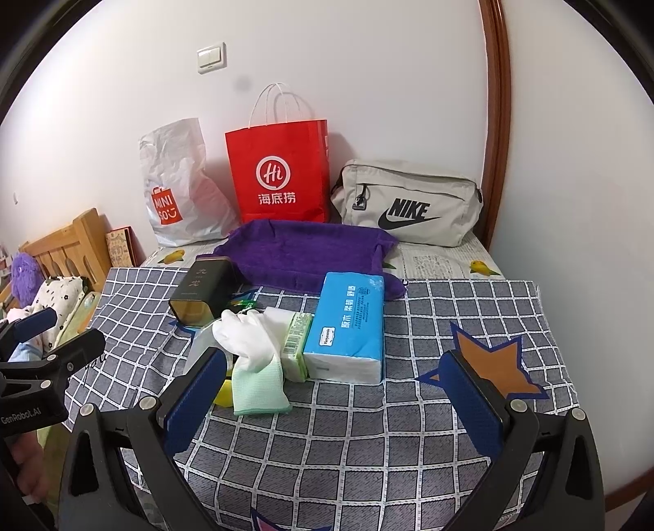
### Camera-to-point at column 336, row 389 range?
28.3 cm

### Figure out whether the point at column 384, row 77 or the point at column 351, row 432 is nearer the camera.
the point at column 351, row 432

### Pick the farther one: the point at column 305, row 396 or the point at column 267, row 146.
the point at column 267, row 146

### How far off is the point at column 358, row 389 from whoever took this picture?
28.3 cm

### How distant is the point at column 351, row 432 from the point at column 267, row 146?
56.5 cm

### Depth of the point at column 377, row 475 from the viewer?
18.6 cm

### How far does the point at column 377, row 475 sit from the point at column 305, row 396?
12.8 cm

